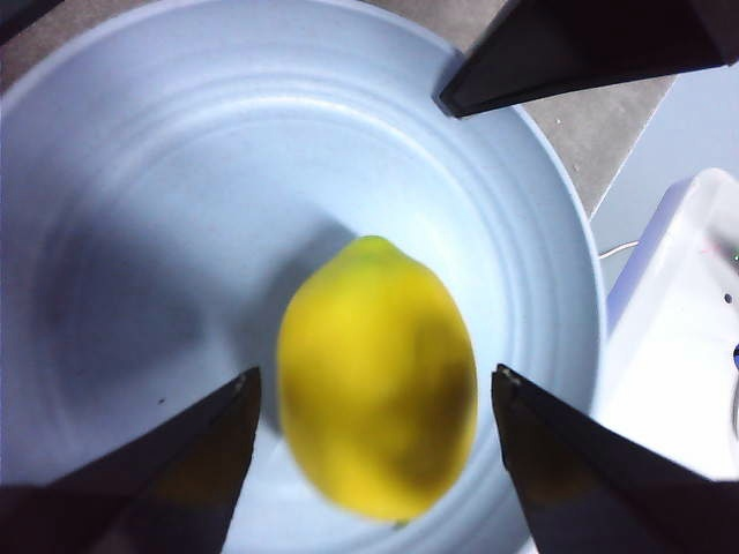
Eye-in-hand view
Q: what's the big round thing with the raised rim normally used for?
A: holding or serving food
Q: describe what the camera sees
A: A yellow lemon sits over a round light blue-grey dish, with dark gripper fingers on either side of it and part of a white object at the right.
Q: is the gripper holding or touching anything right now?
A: The fingers are on either side of the lemon, but there are visible gaps, so it doesn't look gripped.
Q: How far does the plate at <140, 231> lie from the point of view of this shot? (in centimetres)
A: 18.9 cm
